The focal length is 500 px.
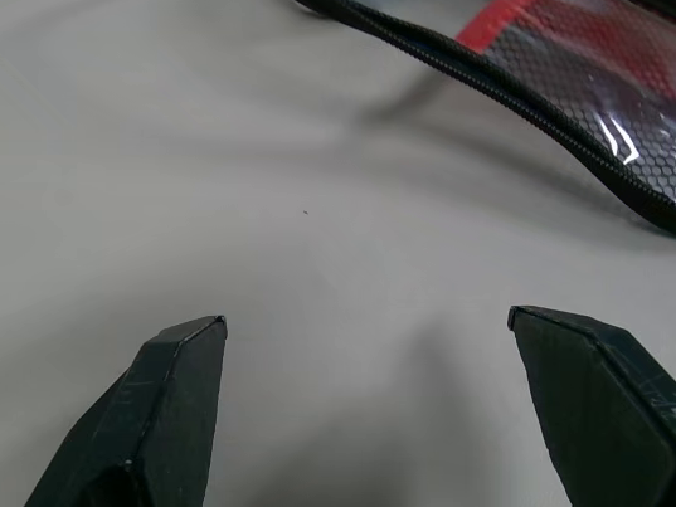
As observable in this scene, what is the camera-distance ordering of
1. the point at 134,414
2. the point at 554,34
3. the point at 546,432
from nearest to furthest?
the point at 134,414
the point at 546,432
the point at 554,34

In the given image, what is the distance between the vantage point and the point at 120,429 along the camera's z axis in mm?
61

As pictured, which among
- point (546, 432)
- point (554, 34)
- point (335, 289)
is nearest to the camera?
point (546, 432)

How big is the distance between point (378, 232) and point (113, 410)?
0.10 meters

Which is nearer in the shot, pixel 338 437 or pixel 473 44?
pixel 338 437

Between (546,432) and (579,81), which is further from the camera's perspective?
(579,81)

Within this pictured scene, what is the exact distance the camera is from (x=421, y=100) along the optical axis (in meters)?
0.19

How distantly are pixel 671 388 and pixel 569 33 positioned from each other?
0.15 meters

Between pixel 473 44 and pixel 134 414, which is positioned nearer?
pixel 134 414

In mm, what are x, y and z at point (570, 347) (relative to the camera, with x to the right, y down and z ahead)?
(39, 16, 83)

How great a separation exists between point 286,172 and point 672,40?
0.514 ft

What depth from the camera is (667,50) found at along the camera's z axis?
0.19 m

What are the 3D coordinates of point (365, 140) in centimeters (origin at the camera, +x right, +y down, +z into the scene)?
(1.0, -4.0, 17.8)

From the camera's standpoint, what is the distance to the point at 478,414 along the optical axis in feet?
0.37

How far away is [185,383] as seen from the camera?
0.246ft

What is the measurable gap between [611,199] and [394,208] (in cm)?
7.4

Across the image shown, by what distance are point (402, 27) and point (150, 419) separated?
0.13 meters

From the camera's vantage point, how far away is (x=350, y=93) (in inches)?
7.60

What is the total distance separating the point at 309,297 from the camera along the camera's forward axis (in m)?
0.14

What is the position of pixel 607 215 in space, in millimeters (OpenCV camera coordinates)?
(88, -12, 165)

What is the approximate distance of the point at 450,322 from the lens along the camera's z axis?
0.13 metres

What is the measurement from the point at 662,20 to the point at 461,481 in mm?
197

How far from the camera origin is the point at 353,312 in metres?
0.13
